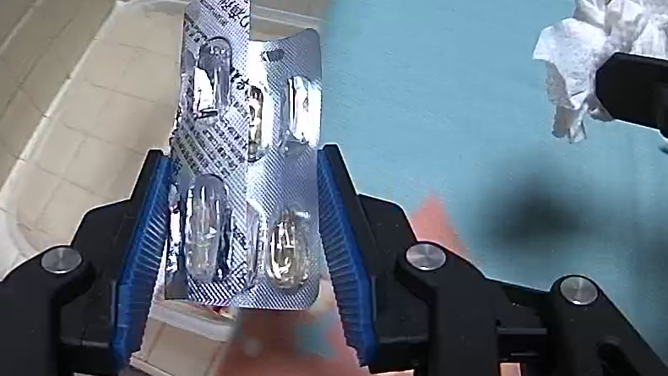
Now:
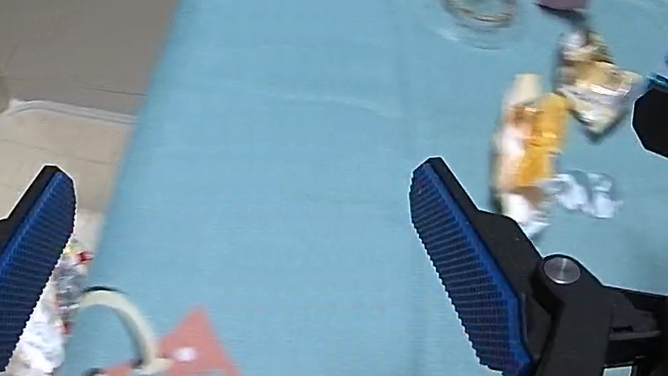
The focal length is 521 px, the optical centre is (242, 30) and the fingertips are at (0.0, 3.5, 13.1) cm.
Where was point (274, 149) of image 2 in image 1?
[486, 28]
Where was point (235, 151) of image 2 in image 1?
[448, 27]
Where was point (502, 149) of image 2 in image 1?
out of view
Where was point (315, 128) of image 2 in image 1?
[523, 12]
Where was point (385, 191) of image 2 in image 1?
[593, 77]
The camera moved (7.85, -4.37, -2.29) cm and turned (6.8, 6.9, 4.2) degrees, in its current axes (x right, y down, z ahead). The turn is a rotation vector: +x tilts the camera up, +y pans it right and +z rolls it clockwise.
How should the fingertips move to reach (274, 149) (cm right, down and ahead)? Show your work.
Match in image 1: (486, 28)
Lens distortion: too large to triangulate
Depth by eye ~ 27.9 cm
Right of the camera = (x - centre x) * depth / focal length = (274 - 242) * 27.9 / 521 = 1.7 cm
Down from the camera = (y - centre y) * depth / focal length = (149 - 30) * 27.9 / 521 = 6.4 cm
From the fingertips = (right, down, depth) - fingertips = (1.7, 6.4, 27.9) - (0.0, 3.5, 13.1) = (1.7, 2.9, 14.8) cm
Between the fingers? no
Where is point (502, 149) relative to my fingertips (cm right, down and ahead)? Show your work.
Match in image 1: out of view, so can't triangulate
Depth by eye ~ 25.3 cm
Right of the camera ~ 14.2 cm
Down from the camera ~ 6.5 cm
From the fingertips = (right, down, depth) - fingertips = (14.2, 6.5, 25.3) - (0.0, 3.5, 13.1) = (14.2, 3.0, 12.2) cm
Between the fingers? no
